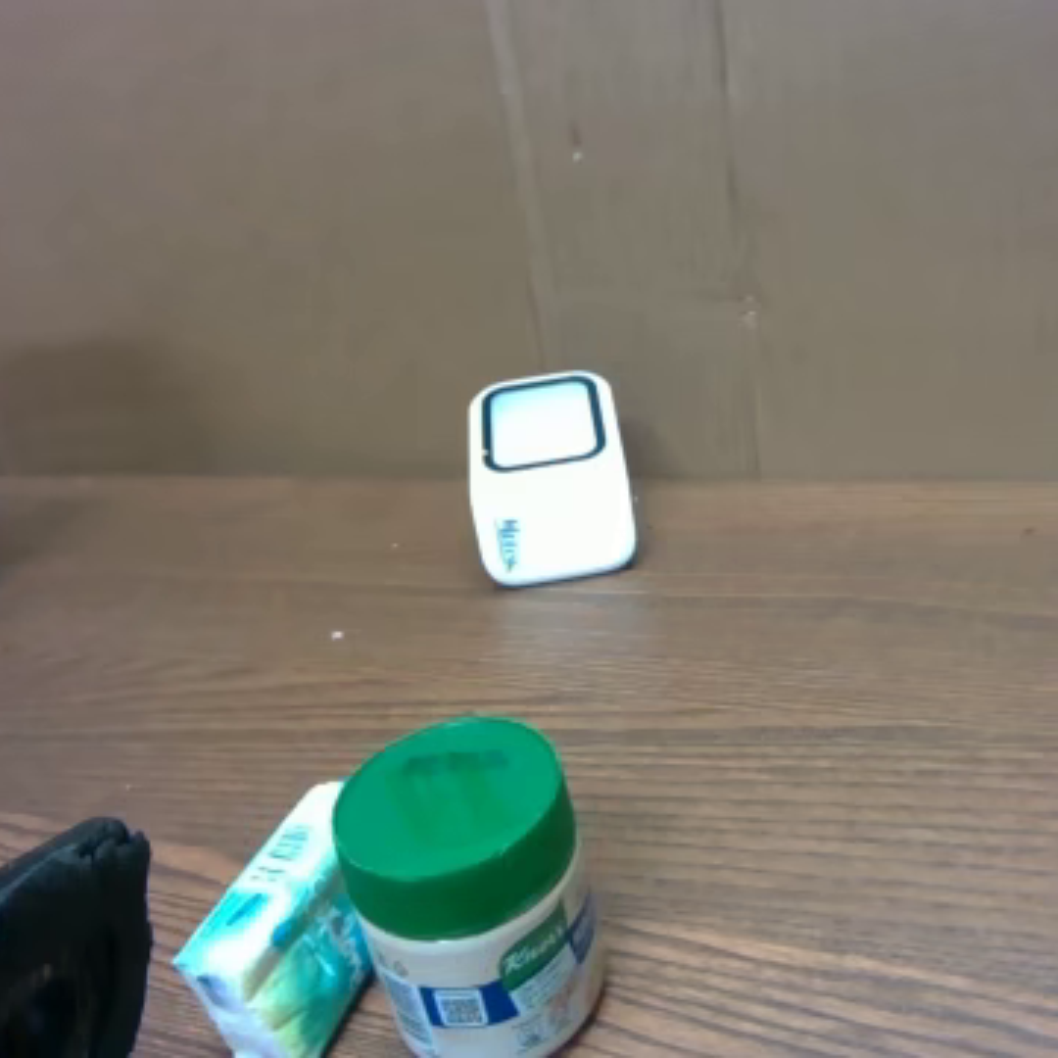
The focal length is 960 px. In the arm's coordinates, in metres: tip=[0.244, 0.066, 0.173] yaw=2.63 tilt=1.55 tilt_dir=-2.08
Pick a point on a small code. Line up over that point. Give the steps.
Small code: pixel (462, 1003)
Where the gripper would land: below the image
Gap right in the image ≈ -0.072 m
Gap up in the image ≈ 0.104 m
Image right, in the arm's axes = (cos(yaw), sin(yaw)) = (cos(2.63), sin(2.63)) = (-0.872, 0.490)
Image up, in the arm's axes = (-sin(yaw), cos(yaw)) = (-0.490, -0.872)
Move = gap right × image right + gap up × image up = -0.072 × (-0.872, 0.490) + 0.104 × (-0.490, -0.872) = (0.012, -0.126) m
Target = tip + move = (0.244, 0.066) + (0.012, -0.126) = (0.256, -0.060) m
Distance to move = √(0.012² + (-0.126)²) = 0.127 m
Lined up to begin with (within 0.02 m)? 0.127 ≥ 0.02, so no
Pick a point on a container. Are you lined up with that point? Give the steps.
Container: pixel (454, 812)
Where the gripper would land: below the image
Gap right in the image ≈ -0.070 m
Gap up in the image ≈ 0.129 m
Image right, in the arm's axes = (cos(yaw), sin(yaw)) = (cos(2.63), sin(2.63)) = (-0.872, 0.490)
Image up, in the arm's axes = (-sin(yaw), cos(yaw)) = (-0.490, -0.872)
Move = gap right × image right + gap up × image up = -0.070 × (-0.872, 0.490) + 0.129 × (-0.490, -0.872) = (-0.002, -0.147) m
Target = tip + move = (0.244, 0.066) + (-0.002, -0.147) = (0.242, -0.081) m
Distance to move = √((-0.002)² + (-0.147)²) = 0.147 m
Lined up (within 0.02 m)? 0.147 ≥ 0.02, so no
